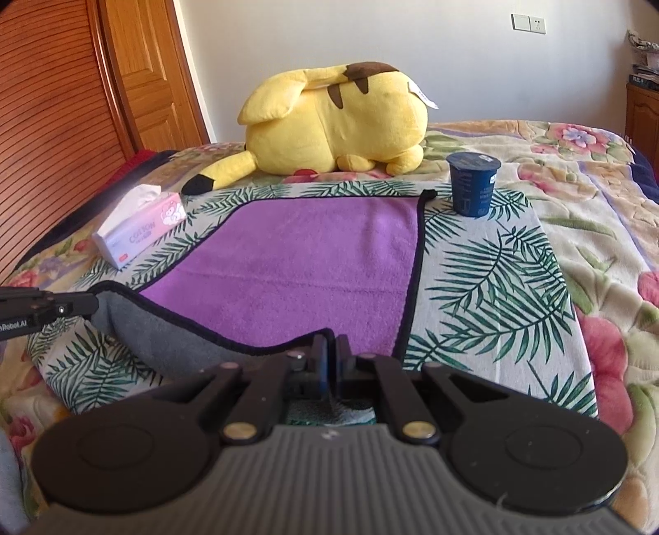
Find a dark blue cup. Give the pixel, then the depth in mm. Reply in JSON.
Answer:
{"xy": [474, 183], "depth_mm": 312}

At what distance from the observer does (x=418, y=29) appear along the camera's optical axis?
106.1cm

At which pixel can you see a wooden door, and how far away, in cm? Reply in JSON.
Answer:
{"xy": [144, 74], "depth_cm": 118.6}

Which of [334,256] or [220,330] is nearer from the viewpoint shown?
[220,330]

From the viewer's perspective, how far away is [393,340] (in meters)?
0.217

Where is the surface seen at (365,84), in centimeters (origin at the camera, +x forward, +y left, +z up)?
(48.7, -6.5, 34.1)

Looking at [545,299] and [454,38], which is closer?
[545,299]

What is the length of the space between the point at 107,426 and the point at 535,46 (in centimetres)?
169.1

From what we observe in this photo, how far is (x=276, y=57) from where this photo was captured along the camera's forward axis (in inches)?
53.23

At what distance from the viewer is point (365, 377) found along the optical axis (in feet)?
0.294

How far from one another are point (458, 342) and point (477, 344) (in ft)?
0.051

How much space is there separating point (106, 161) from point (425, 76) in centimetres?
139.6

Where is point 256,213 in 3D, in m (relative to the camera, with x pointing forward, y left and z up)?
(0.429, 0.108, 0.081)

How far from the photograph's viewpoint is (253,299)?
0.280 metres

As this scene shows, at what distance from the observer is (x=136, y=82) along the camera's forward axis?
1.152 meters

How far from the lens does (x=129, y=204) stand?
1.303 feet

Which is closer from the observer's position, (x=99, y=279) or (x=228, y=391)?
(x=228, y=391)

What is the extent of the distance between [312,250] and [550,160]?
0.538m

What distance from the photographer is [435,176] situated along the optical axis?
0.496 metres
